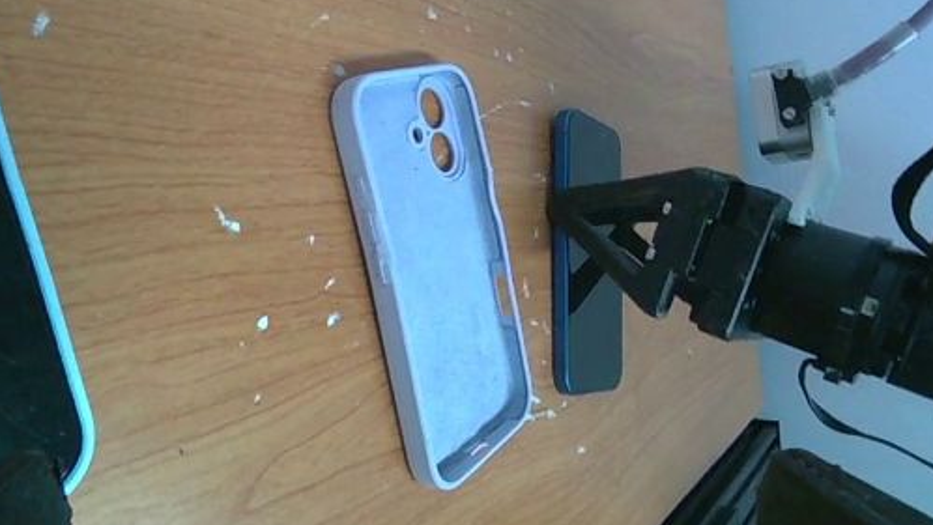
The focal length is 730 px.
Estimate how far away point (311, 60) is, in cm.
23.9
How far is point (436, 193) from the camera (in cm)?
28.4
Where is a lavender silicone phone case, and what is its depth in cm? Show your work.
Location: (430, 225)
Edge pixels: (395, 72), (482, 462)
Size in pixels = sqrt((482 - 395)**2 + (462 - 72)**2) = 400 px
Real size ~ 15.1 cm
Depth = focal length * real size / size in pixels = 730 * 15.1 / 400 = 27.6 cm
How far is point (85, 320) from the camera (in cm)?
17.0
